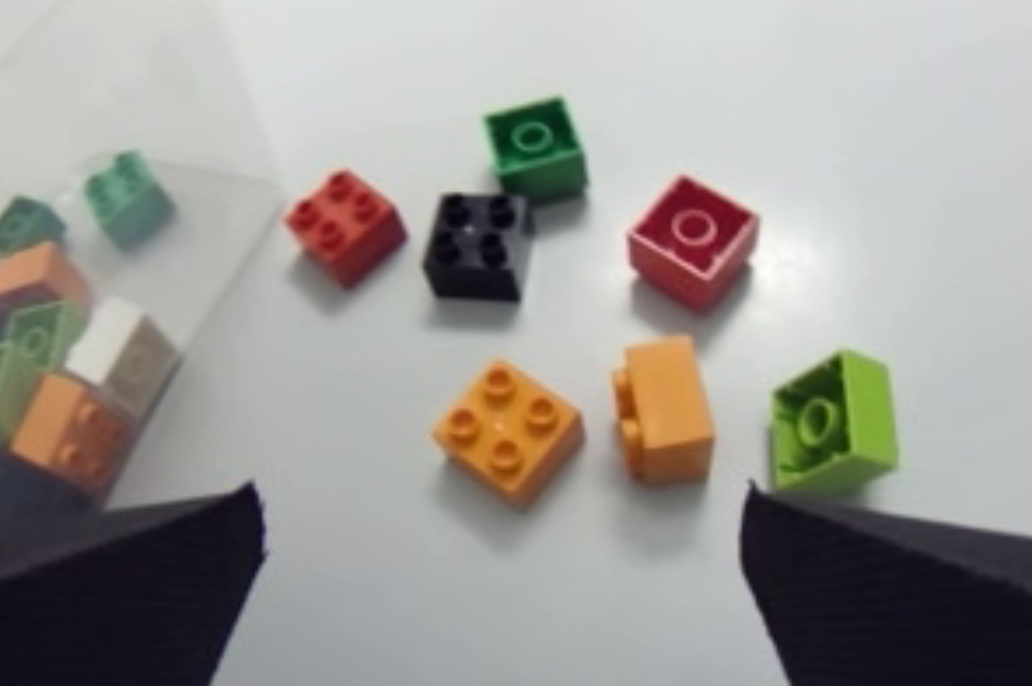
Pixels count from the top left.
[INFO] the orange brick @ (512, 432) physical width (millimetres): 34
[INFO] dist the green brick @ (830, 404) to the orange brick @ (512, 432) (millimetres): 90
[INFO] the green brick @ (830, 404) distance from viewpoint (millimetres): 203
